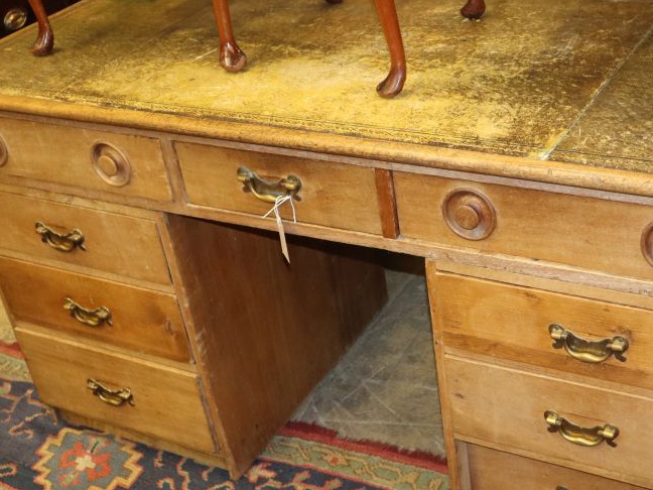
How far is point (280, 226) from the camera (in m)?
1.654
